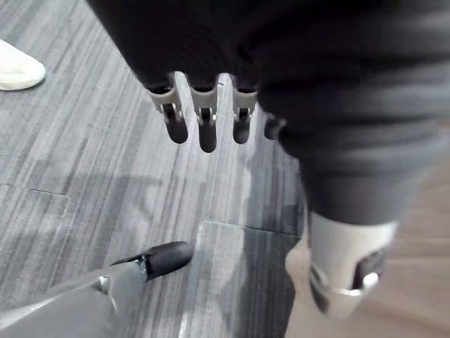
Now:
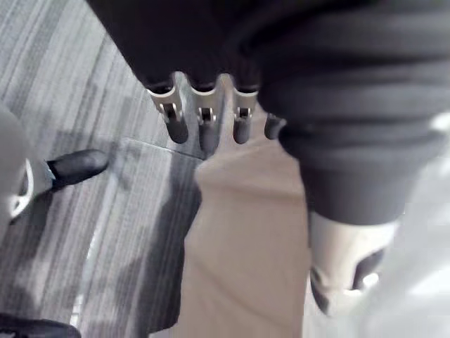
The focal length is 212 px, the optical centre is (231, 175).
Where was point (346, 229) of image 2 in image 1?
on the gripper
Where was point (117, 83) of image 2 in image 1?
[193, 171]
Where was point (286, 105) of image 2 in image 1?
on the gripper
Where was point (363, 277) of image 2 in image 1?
on the gripper
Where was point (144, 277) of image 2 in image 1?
out of view
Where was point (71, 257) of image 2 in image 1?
out of view
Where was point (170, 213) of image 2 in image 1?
[248, 294]
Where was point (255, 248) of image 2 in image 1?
out of view
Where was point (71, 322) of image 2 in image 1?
out of view
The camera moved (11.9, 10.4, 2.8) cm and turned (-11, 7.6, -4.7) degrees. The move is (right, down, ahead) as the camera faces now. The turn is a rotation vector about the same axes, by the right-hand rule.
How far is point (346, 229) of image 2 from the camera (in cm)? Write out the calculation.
Same point in image 1: it moves with the camera, so can't triangulate
Depth ≈ 6.7 cm
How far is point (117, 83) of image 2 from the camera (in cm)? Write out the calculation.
Same point in image 1: (193, 171)
Lens distortion: small
With the camera's turn undone = (193, 171) rotated by (11, -7.6, 4.7) degrees = (164, 124)
Disparity in x = 164 - 117 = 47 px
Pixels from centre = 164 - 231 = -67 px
Depth = (focal length · move right - pixels from centre · move ahead) / disparity = (212 · 11.9 - (-67) · 2.8) / 47 = (2522.8 - (-187.6)) / 47 = 2710.4 / 47 = 57.7 cm
